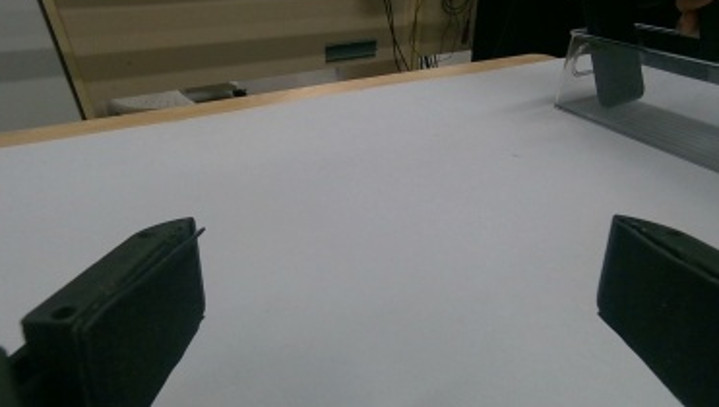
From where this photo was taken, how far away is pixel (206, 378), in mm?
I'd estimate 168mm.
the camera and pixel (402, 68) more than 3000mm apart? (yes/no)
No
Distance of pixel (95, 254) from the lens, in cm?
The camera is 23.0cm from pixel (95, 254).
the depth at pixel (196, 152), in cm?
It's roughly 33.6cm from the lens.
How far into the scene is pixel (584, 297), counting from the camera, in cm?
Close to 20.8cm.
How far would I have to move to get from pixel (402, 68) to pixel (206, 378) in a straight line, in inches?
roughly 66.1in
